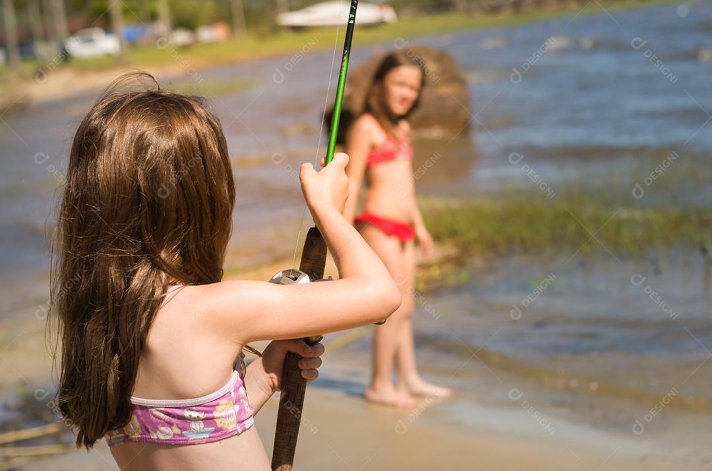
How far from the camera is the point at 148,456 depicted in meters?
1.64

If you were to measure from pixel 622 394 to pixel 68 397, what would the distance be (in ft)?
9.68

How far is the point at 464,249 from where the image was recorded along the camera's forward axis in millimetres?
6777

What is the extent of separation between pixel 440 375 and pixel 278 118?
565 inches

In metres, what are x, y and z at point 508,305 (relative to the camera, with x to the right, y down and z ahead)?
(0.98, 0.45, 5.46)

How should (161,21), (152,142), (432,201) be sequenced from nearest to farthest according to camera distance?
(152,142), (432,201), (161,21)

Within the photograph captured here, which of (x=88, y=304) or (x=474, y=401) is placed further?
(x=474, y=401)

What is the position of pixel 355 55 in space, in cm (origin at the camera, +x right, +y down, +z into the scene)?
(-4, -673, 3188)

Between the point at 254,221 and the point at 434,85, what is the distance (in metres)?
6.14

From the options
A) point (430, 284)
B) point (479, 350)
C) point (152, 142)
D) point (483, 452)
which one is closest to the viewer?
point (152, 142)

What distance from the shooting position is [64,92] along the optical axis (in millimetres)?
35062

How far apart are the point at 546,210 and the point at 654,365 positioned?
3158 mm

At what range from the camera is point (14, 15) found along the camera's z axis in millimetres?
64750

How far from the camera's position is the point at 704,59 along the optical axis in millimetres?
18969

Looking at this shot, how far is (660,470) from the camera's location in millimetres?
3074

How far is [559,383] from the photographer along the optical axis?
4164 mm

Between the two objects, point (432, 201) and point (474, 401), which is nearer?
point (474, 401)

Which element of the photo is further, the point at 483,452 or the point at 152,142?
the point at 483,452

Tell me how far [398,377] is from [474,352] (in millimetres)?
680

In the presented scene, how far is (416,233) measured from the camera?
4520 mm

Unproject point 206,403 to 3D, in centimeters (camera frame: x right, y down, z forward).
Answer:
(-28, 31, 159)

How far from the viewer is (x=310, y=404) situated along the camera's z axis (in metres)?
3.96

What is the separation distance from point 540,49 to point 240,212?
791 inches
